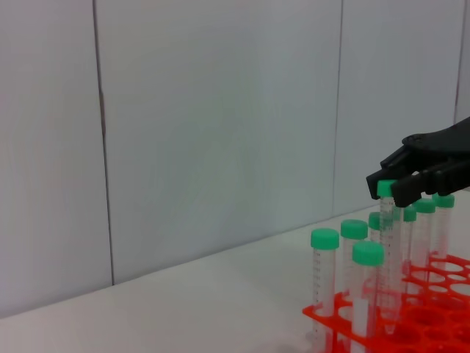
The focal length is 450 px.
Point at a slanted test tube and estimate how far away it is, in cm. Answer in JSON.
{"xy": [368, 253], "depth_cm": 30.7}
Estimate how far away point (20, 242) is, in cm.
47.4
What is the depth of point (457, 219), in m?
0.757
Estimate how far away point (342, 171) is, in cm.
76.0
